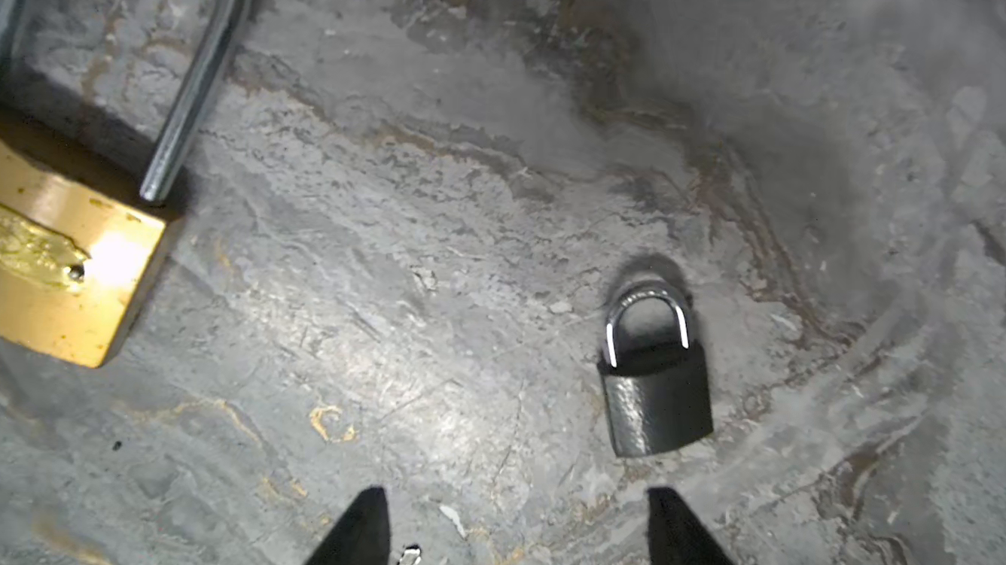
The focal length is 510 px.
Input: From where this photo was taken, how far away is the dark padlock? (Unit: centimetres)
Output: 14.7
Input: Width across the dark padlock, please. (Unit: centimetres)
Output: 3.1
